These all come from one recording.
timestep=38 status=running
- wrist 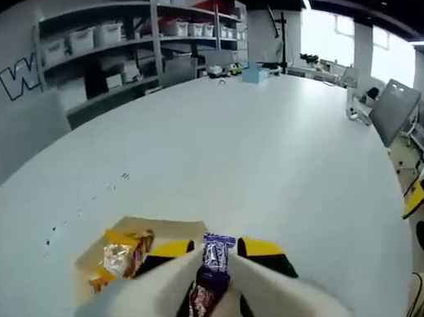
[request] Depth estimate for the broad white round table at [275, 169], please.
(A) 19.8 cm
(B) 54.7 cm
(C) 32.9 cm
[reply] (C) 32.9 cm
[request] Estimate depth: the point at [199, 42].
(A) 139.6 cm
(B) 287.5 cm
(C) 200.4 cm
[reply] (B) 287.5 cm
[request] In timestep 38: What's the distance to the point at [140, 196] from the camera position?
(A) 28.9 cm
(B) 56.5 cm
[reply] (A) 28.9 cm
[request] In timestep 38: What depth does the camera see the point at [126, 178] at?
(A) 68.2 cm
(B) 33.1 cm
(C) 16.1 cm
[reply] (B) 33.1 cm
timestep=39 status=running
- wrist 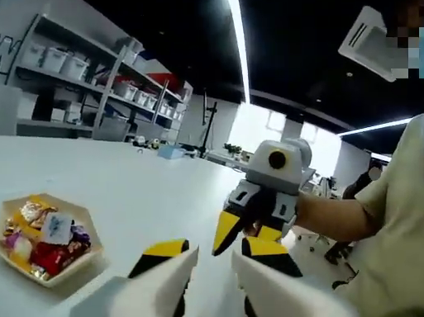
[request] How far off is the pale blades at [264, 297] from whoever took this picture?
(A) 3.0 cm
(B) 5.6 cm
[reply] (B) 5.6 cm
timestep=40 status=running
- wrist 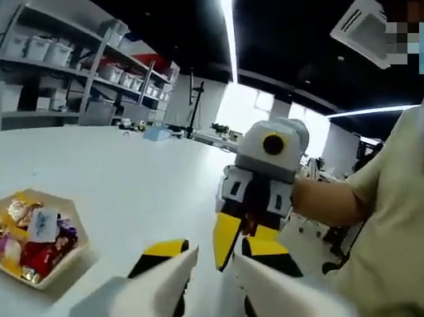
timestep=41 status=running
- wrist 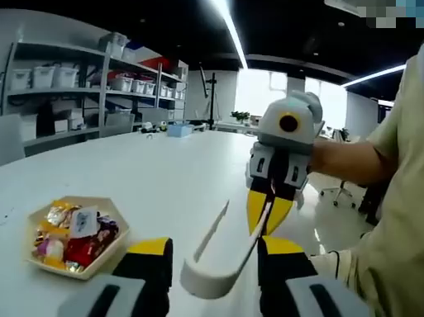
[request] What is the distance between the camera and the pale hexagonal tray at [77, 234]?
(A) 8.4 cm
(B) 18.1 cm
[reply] (B) 18.1 cm
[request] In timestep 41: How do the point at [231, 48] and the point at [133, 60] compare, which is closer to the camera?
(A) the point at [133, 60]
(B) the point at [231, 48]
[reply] (A) the point at [133, 60]
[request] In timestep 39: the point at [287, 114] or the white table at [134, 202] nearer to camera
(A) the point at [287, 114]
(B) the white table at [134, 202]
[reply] (B) the white table at [134, 202]
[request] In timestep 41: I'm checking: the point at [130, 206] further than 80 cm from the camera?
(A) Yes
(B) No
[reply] (B) No
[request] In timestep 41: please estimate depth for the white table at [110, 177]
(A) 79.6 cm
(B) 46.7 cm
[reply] (B) 46.7 cm
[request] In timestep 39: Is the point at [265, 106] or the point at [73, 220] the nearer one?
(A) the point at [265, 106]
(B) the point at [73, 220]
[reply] (B) the point at [73, 220]
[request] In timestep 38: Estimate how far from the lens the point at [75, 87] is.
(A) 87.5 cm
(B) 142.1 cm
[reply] (B) 142.1 cm
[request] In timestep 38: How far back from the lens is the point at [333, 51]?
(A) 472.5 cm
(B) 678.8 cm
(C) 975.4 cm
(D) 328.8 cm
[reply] (D) 328.8 cm
